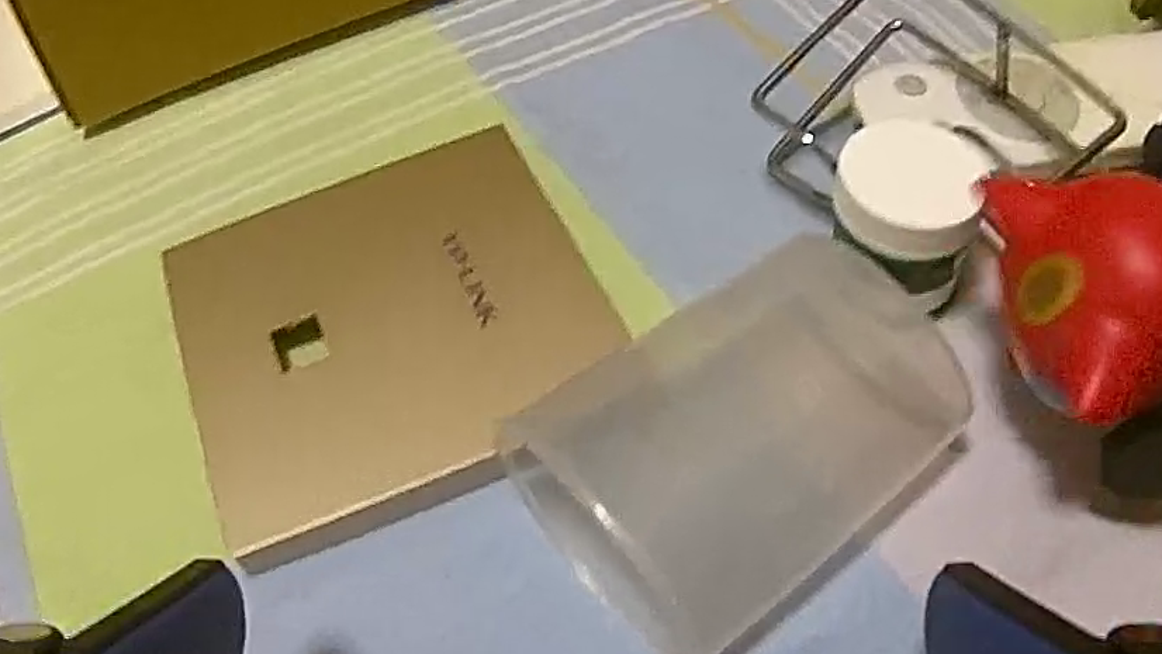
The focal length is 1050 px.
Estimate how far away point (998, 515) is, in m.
0.19
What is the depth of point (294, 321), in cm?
21.7
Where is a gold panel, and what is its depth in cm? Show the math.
Position in the image: (393, 341)
Edges: (193, 416), (583, 256)
Span in pixels = √((583 − 193)² + (416 − 256)²) = 422 px
Actual span ≈ 8.9 cm
Depth = focal length × actual span / span in pixels = 1050 × 8.9 / 422 = 22.1 cm
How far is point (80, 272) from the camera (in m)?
0.24
